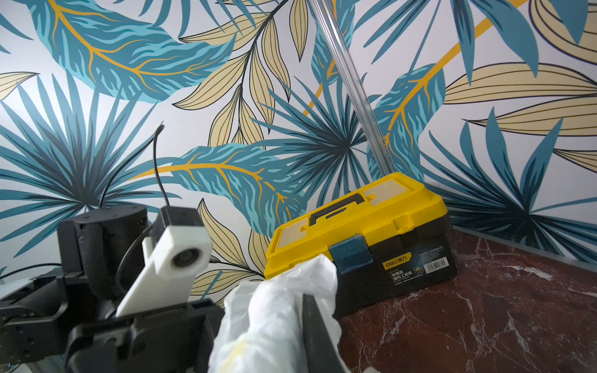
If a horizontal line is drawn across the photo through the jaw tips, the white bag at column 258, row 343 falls below it.
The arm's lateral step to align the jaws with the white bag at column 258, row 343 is 11 mm left.
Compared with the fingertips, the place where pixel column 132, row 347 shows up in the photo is lower.
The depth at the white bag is 66 mm.
